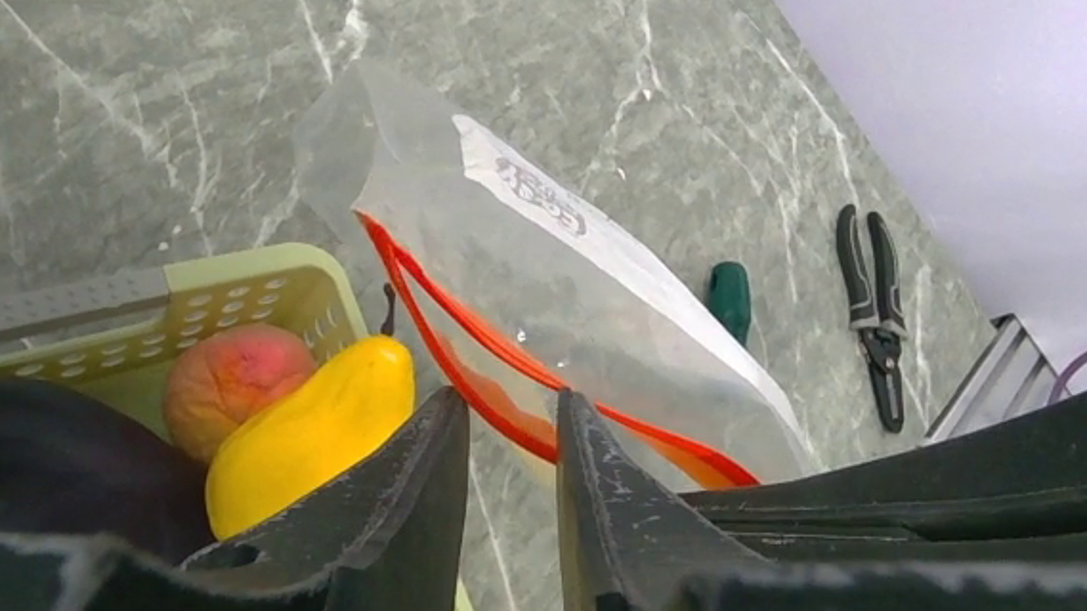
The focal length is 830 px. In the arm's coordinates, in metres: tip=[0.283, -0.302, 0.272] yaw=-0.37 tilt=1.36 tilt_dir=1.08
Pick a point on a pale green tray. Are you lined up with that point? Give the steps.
Pale green tray: pixel (27, 325)
Going straight down, the gripper lands at: (238, 567)
Offset right in the image ≈ -0.092 m
Offset up in the image ≈ 0.060 m
Image right, in the arm's axes = (cos(yaw), sin(yaw)) = (cos(-0.37), sin(-0.37)) = (0.932, -0.362)
Image up, in the arm's axes = (-sin(yaw), cos(yaw)) = (0.362, 0.932)
Move = offset right · image right + offset up · image up = -0.092 · (0.932, -0.362) + 0.060 · (0.362, 0.932) = (-0.064, 0.089) m
Goal = tip + move = (0.283, -0.302) + (-0.064, 0.089) = (0.219, -0.213) m
Distance to move = √((-0.064)² + 0.089²) = 0.110 m
Lined up (within 0.02 m)? 0.110 ≥ 0.02, so no
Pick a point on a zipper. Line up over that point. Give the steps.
Zipper: pixel (499, 348)
Going straight down, the gripper lands at: (238, 567)
Offset right in the image ≈ 0.000 m
Offset up in the image ≈ 0.013 m
Image right, in the arm's axes = (cos(yaw), sin(yaw)) = (cos(-0.37), sin(-0.37)) = (0.932, -0.362)
Image up, in the arm's axes = (-sin(yaw), cos(yaw)) = (0.362, 0.932)
Move = offset right · image right + offset up · image up = 0.000 · (0.932, -0.362) + 0.013 · (0.362, 0.932) = (0.005, 0.012) m
Goal = tip + move = (0.283, -0.302) + (0.005, 0.012) = (0.288, -0.290) m
Distance to move = √(0.005² + 0.012²) = 0.013 m
Lined up already (within 0.02 m)? 0.013 < 0.02, so yes
